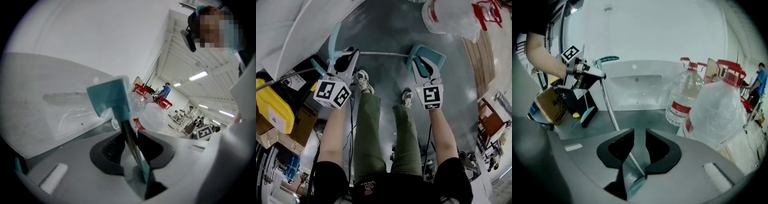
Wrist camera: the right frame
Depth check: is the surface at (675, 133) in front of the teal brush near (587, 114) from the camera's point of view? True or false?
true
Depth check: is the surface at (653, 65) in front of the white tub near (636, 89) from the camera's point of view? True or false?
true
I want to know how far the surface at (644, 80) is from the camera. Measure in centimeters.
Close to 49.4 cm.
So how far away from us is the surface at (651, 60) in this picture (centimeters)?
It's roughly 39.5 cm from the lens.
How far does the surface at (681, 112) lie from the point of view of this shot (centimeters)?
Around 38.5 cm.
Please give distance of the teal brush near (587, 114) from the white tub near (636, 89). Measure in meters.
It comes to 0.588 m.
